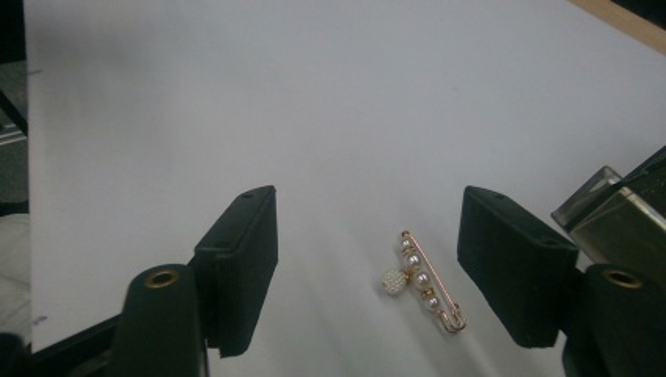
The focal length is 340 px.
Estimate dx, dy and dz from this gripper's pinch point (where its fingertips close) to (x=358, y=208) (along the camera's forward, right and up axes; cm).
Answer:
(8.9, 0.7, -0.5)

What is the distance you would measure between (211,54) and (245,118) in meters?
0.084

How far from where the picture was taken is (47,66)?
0.261m

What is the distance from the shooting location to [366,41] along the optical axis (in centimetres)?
30.2

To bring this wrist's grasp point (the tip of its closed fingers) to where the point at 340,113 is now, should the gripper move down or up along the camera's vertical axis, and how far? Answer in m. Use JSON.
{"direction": "up", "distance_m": 0.060}

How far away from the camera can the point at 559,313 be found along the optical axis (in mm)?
71

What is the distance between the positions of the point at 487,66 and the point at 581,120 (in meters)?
0.084

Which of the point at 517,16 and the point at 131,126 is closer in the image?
the point at 131,126

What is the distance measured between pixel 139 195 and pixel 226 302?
0.160m

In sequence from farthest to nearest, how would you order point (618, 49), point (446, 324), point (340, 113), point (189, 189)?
point (618, 49)
point (340, 113)
point (189, 189)
point (446, 324)

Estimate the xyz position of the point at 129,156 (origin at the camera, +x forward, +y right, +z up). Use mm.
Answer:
(215, -128, 20)

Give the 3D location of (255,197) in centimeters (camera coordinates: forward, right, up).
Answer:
(9.2, -2.1, -0.2)

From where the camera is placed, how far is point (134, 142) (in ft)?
0.728

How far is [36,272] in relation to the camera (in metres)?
0.170

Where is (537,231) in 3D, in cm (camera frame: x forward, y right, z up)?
(7.3, 4.4, -0.9)

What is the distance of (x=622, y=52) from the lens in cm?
31.2

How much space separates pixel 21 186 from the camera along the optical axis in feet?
3.398

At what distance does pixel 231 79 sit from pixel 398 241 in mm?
177

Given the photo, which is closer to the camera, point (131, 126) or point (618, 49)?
point (131, 126)

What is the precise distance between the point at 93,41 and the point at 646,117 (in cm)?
44.5

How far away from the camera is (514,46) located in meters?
0.310

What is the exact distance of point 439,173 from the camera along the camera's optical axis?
0.219m

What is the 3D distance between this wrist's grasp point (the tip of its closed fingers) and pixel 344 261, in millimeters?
76

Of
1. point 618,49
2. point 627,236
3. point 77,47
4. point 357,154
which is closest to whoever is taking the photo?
point 627,236

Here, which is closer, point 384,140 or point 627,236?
point 627,236

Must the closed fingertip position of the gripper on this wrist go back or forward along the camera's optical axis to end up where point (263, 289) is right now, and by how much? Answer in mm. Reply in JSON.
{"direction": "back", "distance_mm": 28}

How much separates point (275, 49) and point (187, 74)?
75 millimetres
